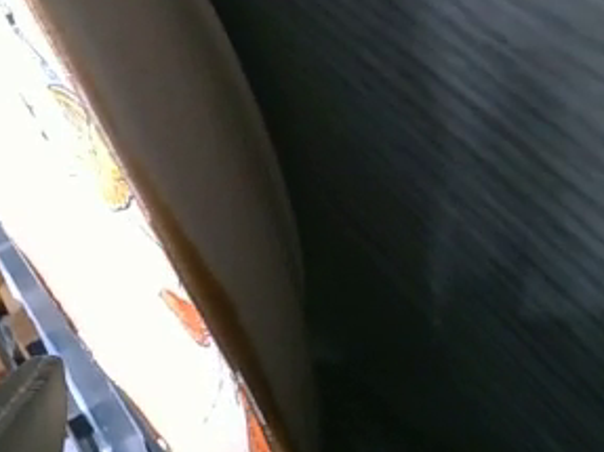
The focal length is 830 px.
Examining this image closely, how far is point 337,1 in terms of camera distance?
9.5 cm

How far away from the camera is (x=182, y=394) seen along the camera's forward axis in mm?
200

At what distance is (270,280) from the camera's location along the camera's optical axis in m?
0.11

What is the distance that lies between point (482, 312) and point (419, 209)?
0.01 m

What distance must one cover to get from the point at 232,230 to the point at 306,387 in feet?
0.09

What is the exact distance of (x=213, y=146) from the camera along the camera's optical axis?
10.0 centimetres

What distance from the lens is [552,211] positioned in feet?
0.27

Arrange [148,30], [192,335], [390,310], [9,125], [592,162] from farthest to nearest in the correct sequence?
[9,125]
[192,335]
[390,310]
[148,30]
[592,162]

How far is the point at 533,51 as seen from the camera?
0.07m

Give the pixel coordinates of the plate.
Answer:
(91,127)

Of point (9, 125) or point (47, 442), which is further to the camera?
point (9, 125)

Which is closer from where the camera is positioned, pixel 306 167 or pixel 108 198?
pixel 306 167

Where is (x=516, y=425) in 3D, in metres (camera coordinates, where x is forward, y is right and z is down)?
(0.105, 0.027, 0.025)

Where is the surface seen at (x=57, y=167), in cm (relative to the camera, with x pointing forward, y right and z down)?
(21.9, -6.7, -1.6)

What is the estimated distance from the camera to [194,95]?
0.10 m

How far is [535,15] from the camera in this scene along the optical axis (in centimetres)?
7.2

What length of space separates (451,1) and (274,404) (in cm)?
5.5

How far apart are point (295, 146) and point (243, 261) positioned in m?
0.03
